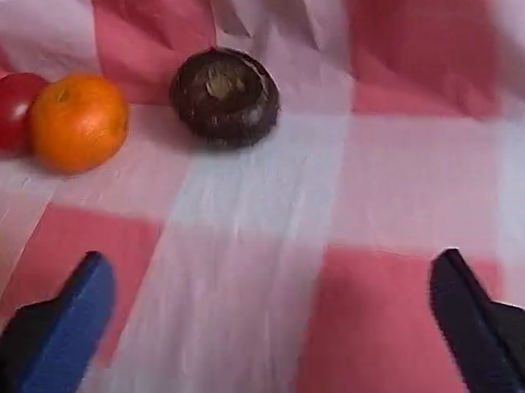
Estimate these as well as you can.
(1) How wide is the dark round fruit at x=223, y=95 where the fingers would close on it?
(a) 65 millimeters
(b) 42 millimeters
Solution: (b) 42 millimeters
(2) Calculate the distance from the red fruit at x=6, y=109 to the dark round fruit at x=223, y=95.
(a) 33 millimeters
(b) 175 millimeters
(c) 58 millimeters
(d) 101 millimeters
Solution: (d) 101 millimeters
